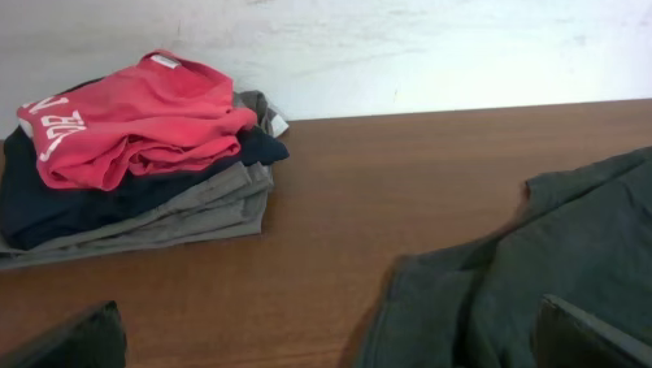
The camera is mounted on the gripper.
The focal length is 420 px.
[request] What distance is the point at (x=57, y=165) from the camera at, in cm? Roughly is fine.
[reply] about 37 centimeters
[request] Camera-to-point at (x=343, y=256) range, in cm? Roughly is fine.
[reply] about 37 centimeters
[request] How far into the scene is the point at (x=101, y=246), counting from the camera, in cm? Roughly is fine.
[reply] about 38 centimeters
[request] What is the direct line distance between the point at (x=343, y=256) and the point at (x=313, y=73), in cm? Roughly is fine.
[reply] about 32 centimeters
